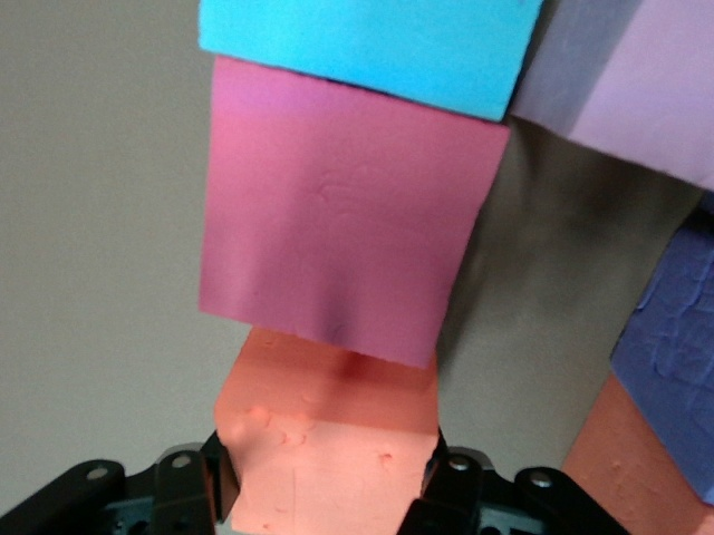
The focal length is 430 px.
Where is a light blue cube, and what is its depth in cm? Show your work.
Pixel: (368, 45)
Opposite edges: (245, 61), (523, 61)
Size in pixels = 523 − 245 = 278 px
Physical size ≈ 5.2 cm
Depth = focal length × physical size ÷ size in pixels = 430 × 5.2 ÷ 278 = 8.0 cm
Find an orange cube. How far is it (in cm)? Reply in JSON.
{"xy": [336, 446], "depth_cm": 11.7}
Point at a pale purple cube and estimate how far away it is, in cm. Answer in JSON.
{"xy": [654, 90], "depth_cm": 7.8}
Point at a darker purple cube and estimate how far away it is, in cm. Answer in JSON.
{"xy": [669, 333], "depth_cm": 13.7}
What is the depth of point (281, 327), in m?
0.106
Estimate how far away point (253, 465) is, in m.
0.124
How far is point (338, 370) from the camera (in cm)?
12.7
